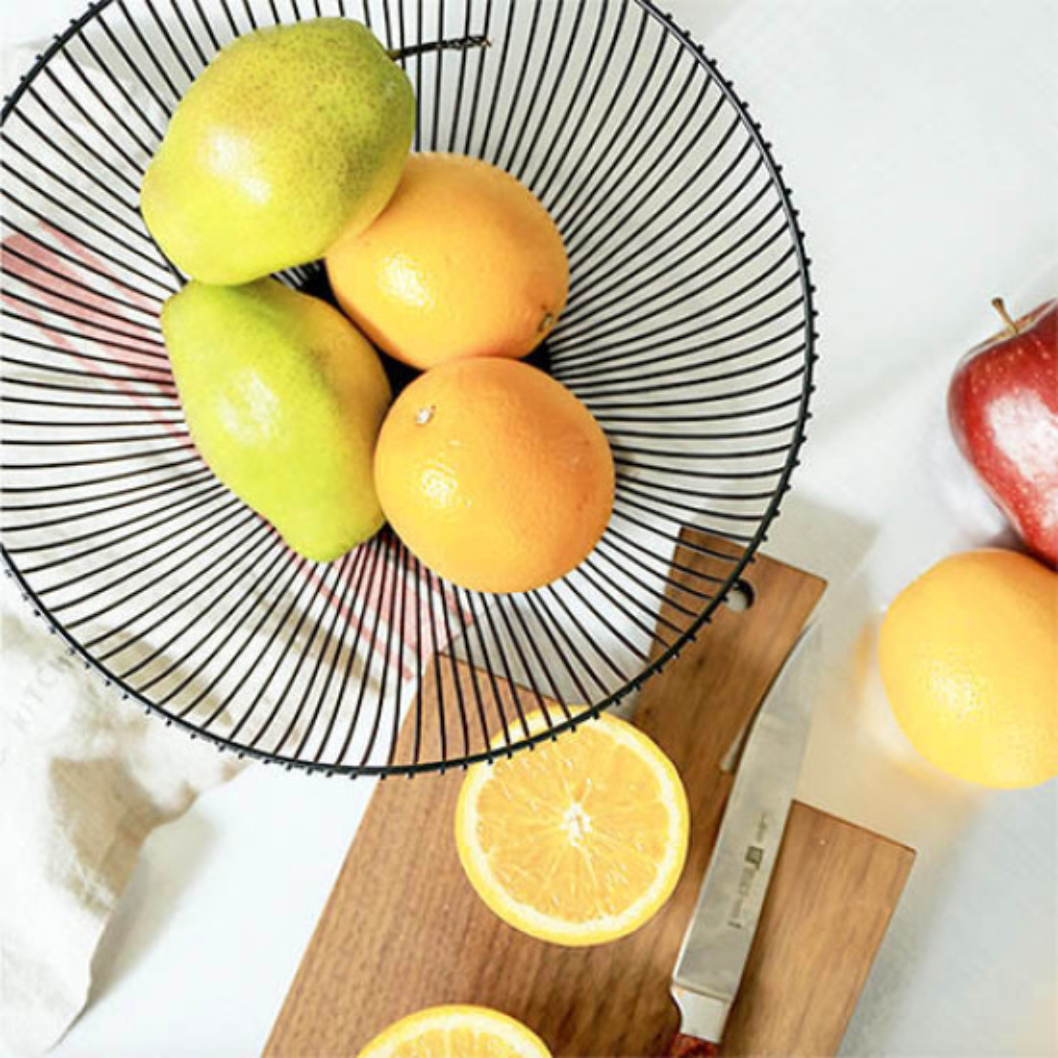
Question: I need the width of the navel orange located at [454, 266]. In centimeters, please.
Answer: I'd estimate 7.3 cm.

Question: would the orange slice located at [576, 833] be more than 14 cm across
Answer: No.

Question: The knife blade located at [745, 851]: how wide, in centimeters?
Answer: Around 2.1 cm, I'd say.

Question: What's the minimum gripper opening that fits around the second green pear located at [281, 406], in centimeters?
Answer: Somewhere near 6.2 cm.

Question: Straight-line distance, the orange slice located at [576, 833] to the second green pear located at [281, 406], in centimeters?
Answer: About 17.7 cm.

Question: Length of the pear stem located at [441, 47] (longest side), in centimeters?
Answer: Approximately 3.1 cm.

